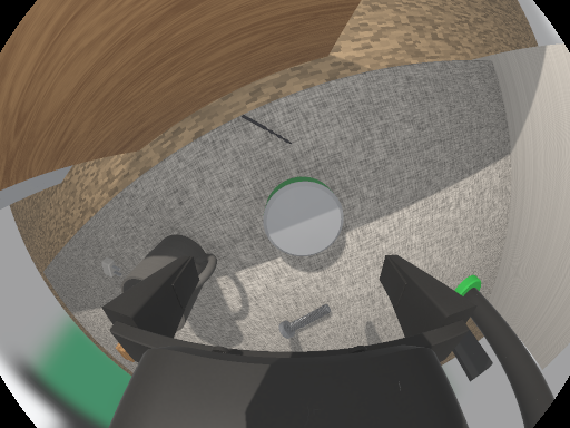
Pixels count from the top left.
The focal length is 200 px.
Wrist-cam up/down from the tool axis toward the drill bit:
up
the drill bit range from camera:
20.3 cm
fingertip move to the bolt:
0.4 cm right, 20.9 cm down and 12.1 cm forward
the charger distance to camera:
25.7 cm
shift to point the jaws at the charger:
31.1 cm left and 11.8 cm down
the can fingertip range:
11.0 cm
